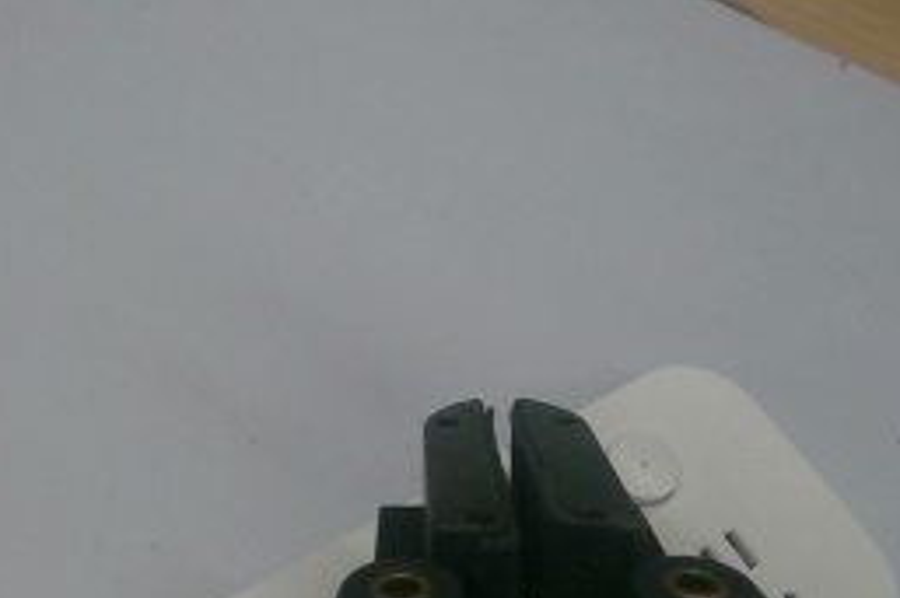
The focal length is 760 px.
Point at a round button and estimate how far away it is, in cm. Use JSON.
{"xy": [646, 459], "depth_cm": 14.7}
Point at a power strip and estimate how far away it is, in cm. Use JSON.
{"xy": [730, 491], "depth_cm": 14.8}
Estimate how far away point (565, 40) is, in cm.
25.6
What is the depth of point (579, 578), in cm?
7.5
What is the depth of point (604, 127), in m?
0.238
